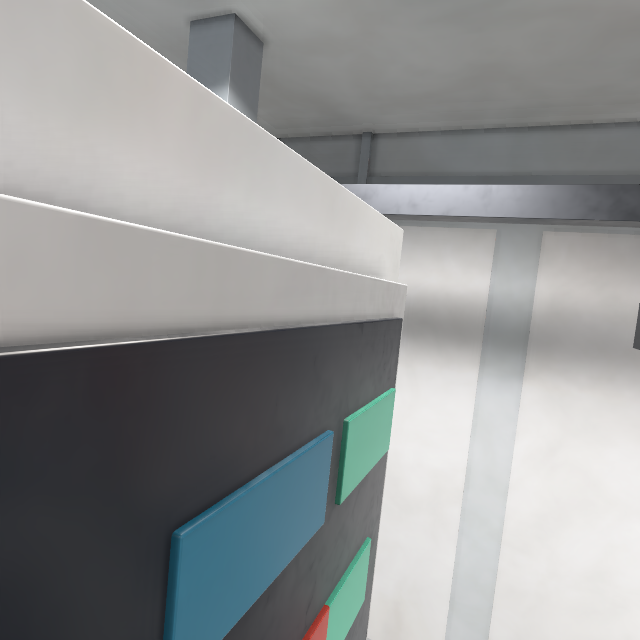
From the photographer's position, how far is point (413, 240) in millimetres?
2297

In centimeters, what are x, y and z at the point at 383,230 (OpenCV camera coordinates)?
(9.7, -13.6, 67.9)

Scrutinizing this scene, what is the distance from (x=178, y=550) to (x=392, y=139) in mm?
2404

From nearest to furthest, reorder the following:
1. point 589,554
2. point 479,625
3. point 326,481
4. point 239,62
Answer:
point 326,481
point 239,62
point 589,554
point 479,625

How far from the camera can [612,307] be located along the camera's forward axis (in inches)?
77.13

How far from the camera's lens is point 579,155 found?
6.560ft

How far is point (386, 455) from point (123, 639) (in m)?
0.495

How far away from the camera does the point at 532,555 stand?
2.110m

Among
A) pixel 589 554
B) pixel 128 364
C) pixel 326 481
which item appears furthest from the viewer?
pixel 589 554

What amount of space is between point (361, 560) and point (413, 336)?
1806 mm

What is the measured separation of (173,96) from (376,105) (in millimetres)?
1979

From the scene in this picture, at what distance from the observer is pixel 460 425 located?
2.226 metres

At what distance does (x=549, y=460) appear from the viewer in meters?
2.072

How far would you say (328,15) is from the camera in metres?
1.390

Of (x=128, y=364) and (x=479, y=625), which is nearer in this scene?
(x=128, y=364)

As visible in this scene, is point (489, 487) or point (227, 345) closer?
point (227, 345)

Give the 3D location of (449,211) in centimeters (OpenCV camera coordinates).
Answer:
(41.0, -34.3, 141.0)

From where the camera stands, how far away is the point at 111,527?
0.618ft

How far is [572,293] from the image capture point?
2.019 metres

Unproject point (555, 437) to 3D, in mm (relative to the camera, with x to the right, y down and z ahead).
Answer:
(1089, 543, 2060)

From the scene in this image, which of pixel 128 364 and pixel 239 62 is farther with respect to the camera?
pixel 239 62

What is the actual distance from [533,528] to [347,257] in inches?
83.51

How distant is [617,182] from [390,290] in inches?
73.51
